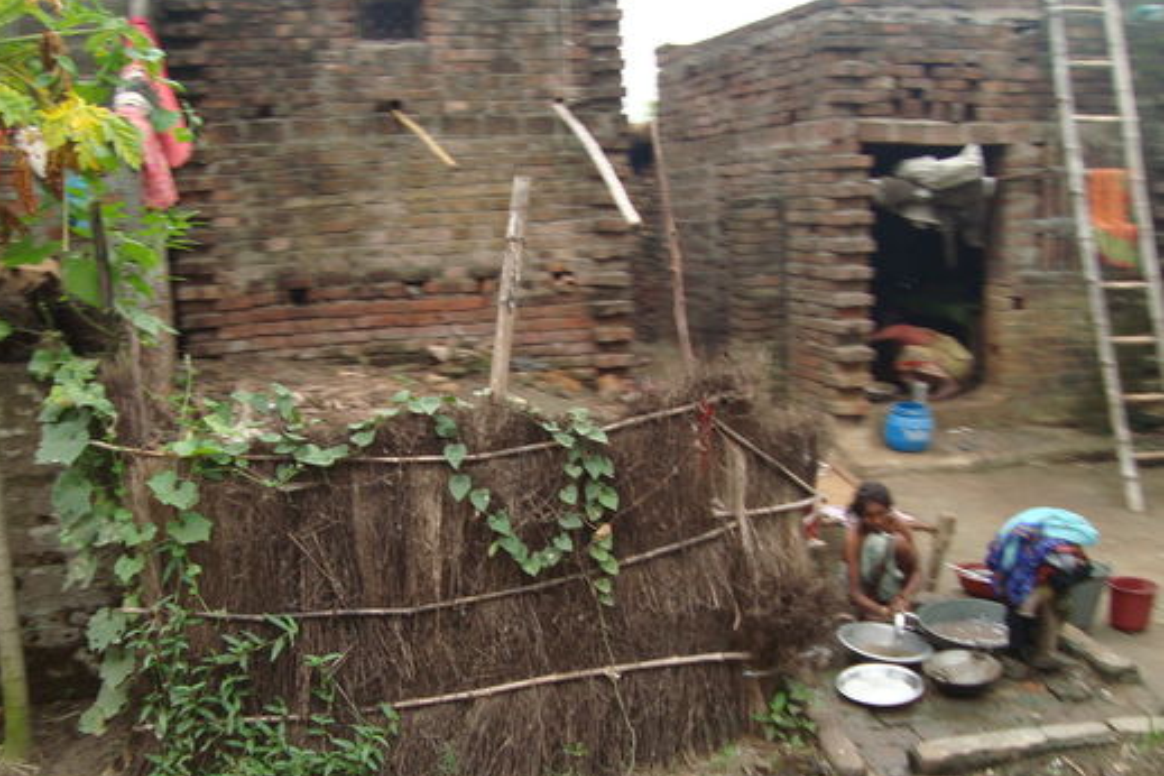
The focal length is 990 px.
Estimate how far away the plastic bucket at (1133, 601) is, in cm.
502.7
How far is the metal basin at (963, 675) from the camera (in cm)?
440.2
